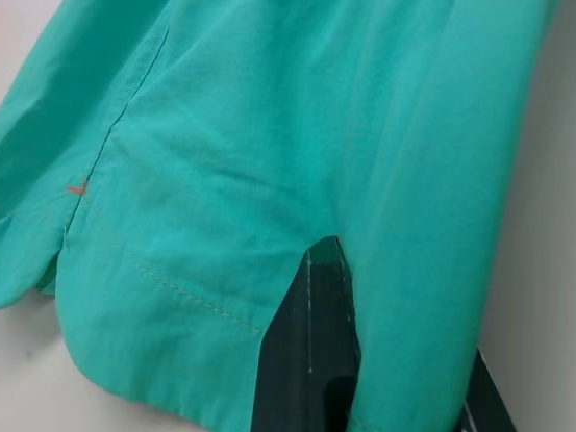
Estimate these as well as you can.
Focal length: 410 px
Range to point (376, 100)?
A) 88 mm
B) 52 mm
A
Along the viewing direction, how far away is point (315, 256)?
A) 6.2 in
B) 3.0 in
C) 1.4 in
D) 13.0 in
B
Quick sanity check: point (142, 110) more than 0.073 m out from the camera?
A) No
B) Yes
B
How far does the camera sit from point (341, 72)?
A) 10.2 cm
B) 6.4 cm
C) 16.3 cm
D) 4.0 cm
A
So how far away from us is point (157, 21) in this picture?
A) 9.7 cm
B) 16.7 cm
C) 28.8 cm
B
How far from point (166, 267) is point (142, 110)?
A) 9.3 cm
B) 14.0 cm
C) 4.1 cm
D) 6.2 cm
D
